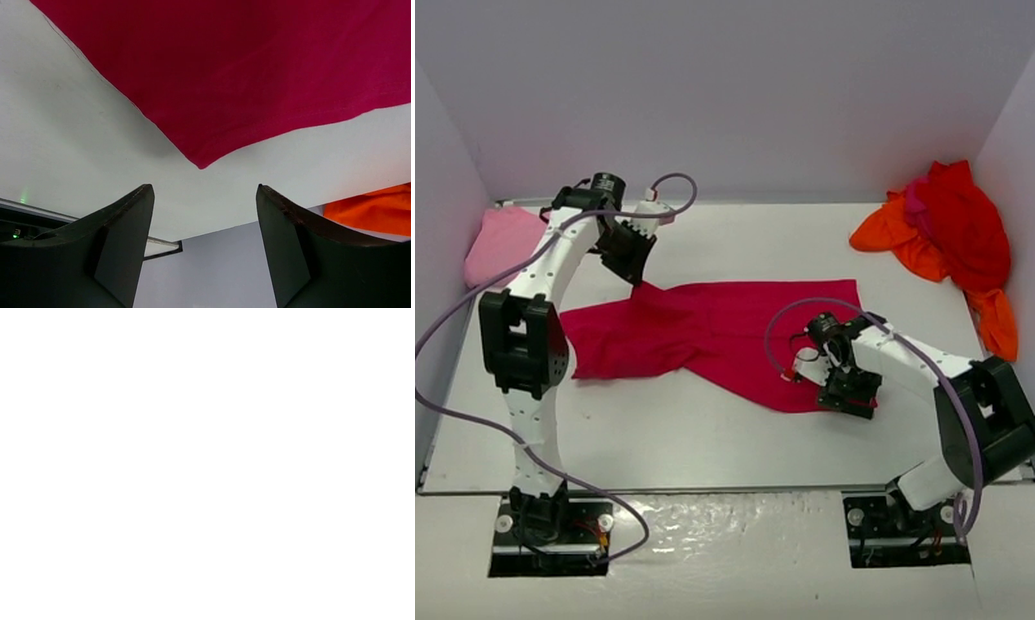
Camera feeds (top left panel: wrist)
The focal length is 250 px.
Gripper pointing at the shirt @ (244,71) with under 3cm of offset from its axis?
no

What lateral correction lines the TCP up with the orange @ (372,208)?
right 24.9cm

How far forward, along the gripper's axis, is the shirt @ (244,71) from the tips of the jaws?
1.5cm

